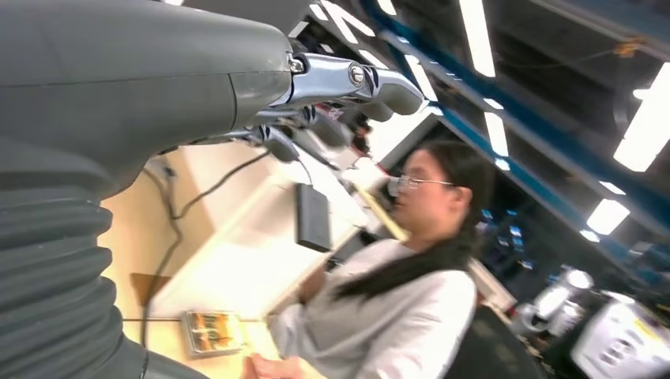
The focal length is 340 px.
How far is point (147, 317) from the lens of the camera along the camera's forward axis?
0.38m

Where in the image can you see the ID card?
(212,331)
